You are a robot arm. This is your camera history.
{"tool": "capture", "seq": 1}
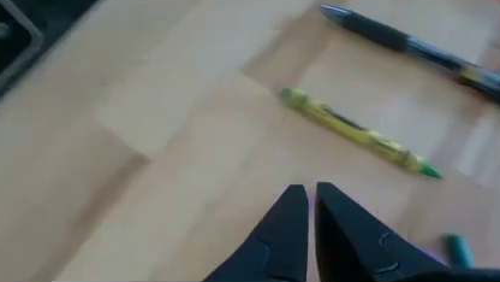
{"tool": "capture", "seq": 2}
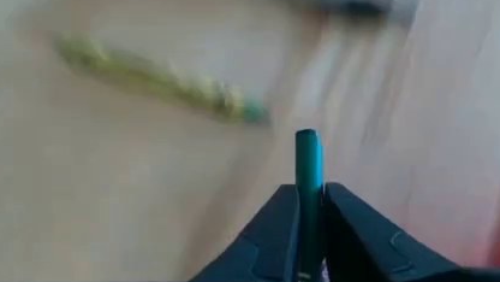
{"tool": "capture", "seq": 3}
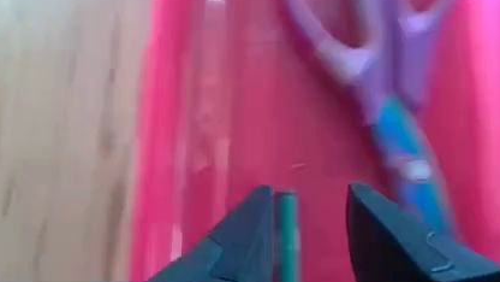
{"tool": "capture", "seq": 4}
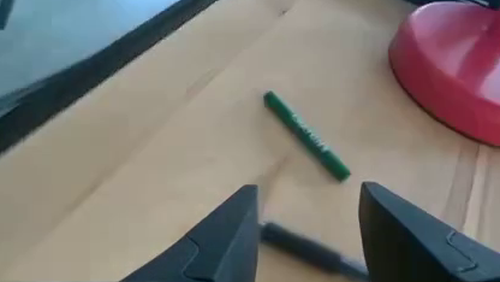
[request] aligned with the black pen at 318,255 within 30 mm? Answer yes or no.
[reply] no
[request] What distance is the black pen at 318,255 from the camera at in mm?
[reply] 182 mm
